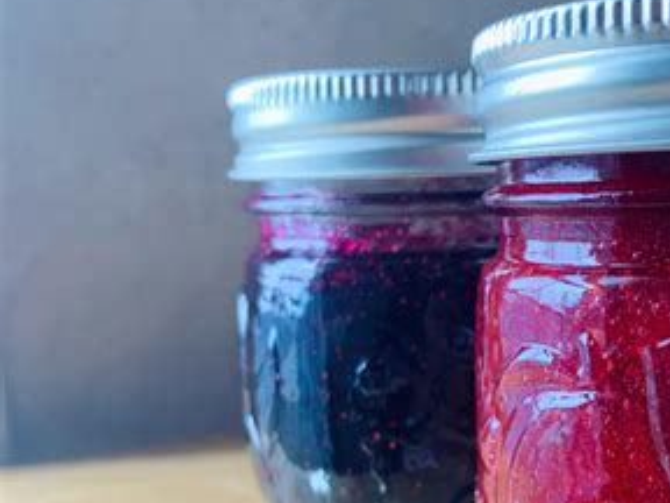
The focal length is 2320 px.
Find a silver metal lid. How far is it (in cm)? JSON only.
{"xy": [354, 124], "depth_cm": 39.4}
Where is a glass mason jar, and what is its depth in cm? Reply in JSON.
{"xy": [366, 329], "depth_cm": 40.4}
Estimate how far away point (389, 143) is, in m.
0.39
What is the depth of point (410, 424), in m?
0.41
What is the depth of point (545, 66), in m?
0.33
